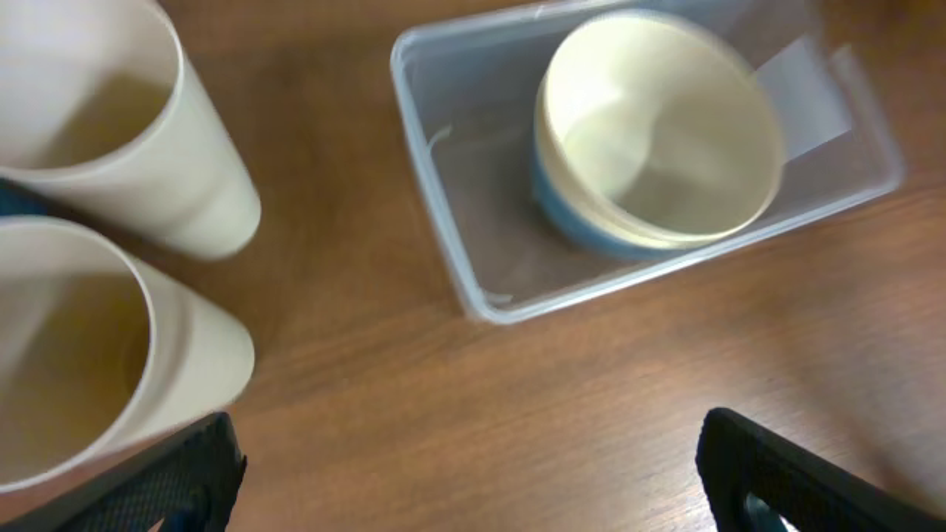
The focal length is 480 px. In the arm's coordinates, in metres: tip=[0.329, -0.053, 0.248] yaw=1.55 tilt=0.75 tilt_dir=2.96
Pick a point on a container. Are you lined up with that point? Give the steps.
Container: at (467, 61)
Where the gripper would land if it went straight down: (418, 415)
Gap right in the image ≈ 0.021 m
Gap up in the image ≈ 0.232 m
Image right, in the arm's axes = (cos(yaw), sin(yaw)) = (cos(1.55), sin(1.55)) = (0.021, 1.000)
Image up, in the arm's axes = (-sin(yaw), cos(yaw)) = (-1.000, 0.021)
Move = gap right * image right + gap up * image up = 0.021 * (0.021, 1.000) + 0.232 * (-1.000, 0.021) = (-0.232, 0.026) m
Goal = tip + move = (0.329, -0.053) + (-0.232, 0.026) = (0.097, -0.027) m
Length of the move = sqrt((-0.232)^2 + 0.026^2) = 0.233 m
Lined up (within 0.02 m)? 0.233 >= 0.02, so no
